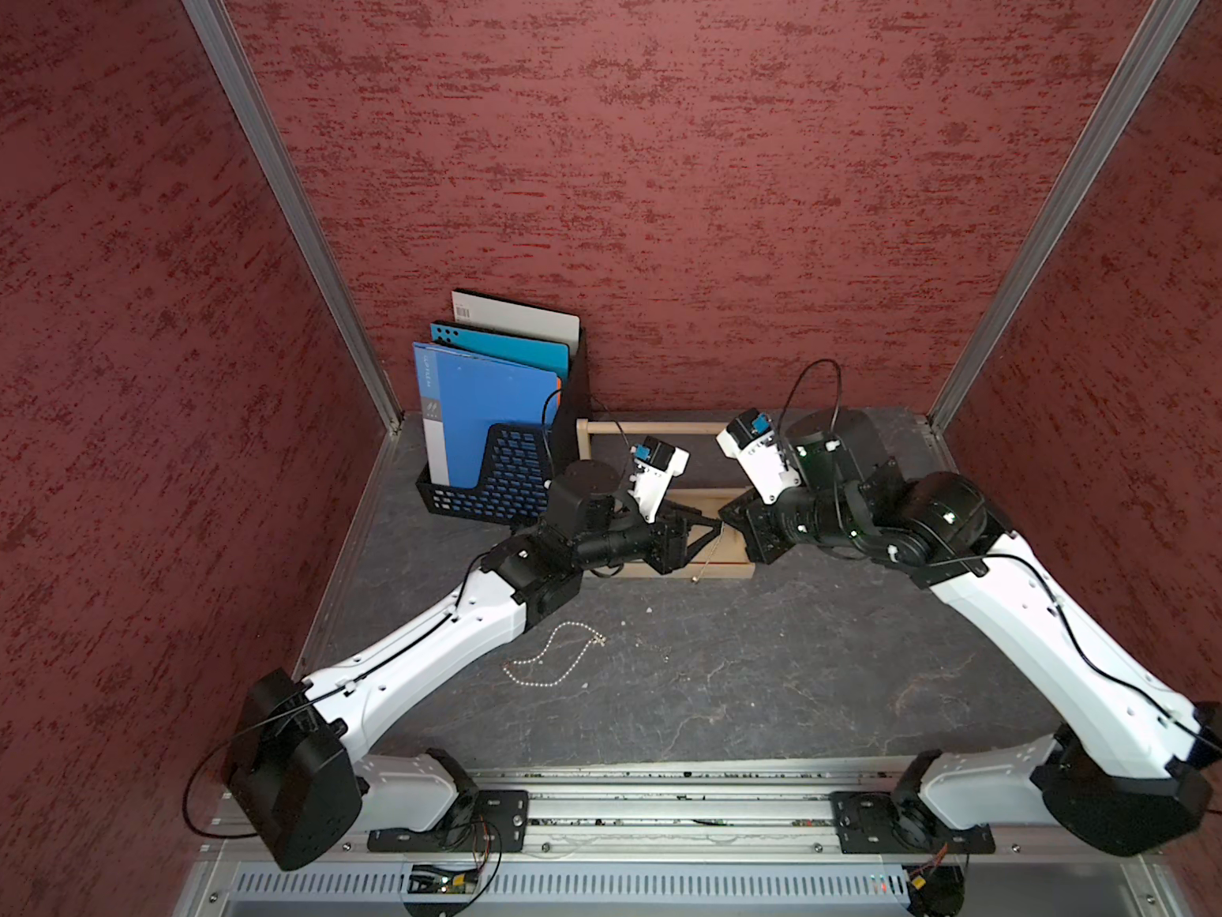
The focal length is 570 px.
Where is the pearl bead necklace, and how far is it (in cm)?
(597, 639), 91.5 cm
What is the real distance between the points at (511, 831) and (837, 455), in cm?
64.5
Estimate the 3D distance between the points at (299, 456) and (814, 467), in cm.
83.9
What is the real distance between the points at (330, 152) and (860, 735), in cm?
116.6
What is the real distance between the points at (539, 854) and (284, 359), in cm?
80.9
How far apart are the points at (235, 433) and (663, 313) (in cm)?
70.3
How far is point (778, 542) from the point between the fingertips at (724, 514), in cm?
10.3
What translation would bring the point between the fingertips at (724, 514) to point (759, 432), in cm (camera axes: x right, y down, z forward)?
2.0, -8.9, -10.7
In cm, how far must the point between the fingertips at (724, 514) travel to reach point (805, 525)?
14.7
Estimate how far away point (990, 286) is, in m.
1.03
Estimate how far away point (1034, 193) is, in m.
0.90
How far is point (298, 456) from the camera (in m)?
0.94
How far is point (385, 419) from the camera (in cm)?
123.6
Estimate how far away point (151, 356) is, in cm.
65.2
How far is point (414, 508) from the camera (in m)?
1.08
